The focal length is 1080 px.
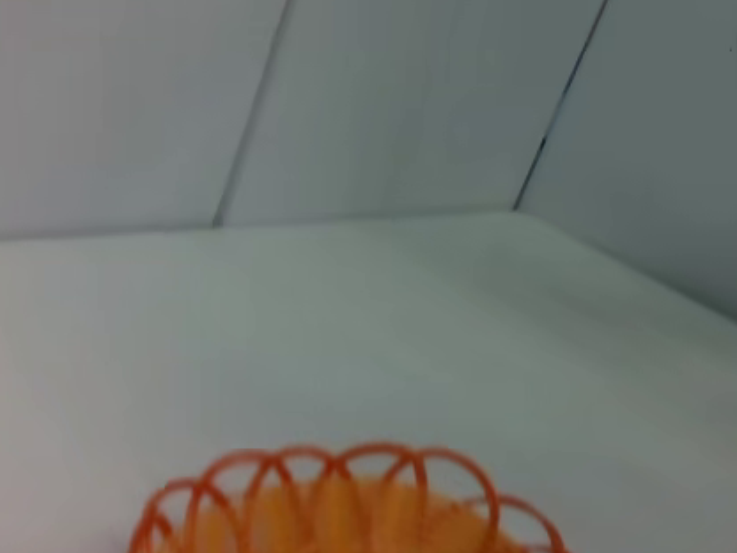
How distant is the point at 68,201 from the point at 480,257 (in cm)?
33.8

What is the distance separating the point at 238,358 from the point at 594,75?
20.12 inches

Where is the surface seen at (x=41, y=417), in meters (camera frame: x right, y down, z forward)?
(-0.127, 0.055, 0.424)

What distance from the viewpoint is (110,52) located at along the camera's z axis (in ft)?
1.772

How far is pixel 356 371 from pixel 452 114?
30.9 cm

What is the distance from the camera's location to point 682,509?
0.542 meters

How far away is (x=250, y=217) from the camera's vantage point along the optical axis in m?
0.694

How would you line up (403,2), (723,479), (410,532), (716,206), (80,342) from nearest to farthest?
(410,532), (80,342), (723,479), (403,2), (716,206)

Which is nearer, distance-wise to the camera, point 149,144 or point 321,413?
point 321,413

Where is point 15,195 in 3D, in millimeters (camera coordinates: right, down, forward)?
(-178, -41, 548)

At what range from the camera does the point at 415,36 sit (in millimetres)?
716

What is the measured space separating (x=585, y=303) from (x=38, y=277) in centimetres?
41.3

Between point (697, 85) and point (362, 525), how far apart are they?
1.951 feet

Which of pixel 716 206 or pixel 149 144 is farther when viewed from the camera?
pixel 716 206

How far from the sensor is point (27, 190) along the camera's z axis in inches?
21.70

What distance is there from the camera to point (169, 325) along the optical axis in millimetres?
532

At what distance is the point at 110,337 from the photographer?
19.72 inches

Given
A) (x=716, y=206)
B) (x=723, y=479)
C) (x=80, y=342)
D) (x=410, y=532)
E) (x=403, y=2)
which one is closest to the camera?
(x=410, y=532)

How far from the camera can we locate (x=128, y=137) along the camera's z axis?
1.903 feet

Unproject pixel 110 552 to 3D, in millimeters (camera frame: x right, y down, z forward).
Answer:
(-86, 93, 368)

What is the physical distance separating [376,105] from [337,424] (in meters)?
0.293

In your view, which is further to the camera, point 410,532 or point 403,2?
point 403,2

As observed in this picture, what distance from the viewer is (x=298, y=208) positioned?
2.388ft
